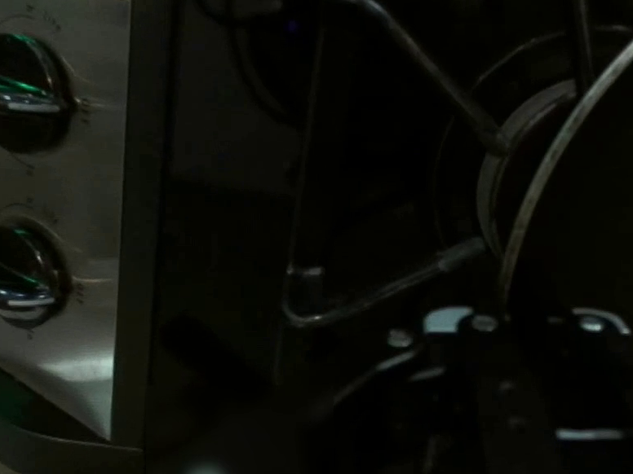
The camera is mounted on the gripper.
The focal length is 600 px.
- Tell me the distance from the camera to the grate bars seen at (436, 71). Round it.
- 7in
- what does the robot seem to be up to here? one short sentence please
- it seems to be working at a stove, maybe handling some cookware on a burner.
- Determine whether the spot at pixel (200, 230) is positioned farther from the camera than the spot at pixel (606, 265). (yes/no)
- yes
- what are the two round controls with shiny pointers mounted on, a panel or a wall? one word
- panel
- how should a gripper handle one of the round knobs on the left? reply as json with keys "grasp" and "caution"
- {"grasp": "pinch the raised ridge across the middle from both sides", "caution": "turn it gently and don't bump the other knob"}
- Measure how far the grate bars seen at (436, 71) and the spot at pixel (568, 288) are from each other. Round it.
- 3in
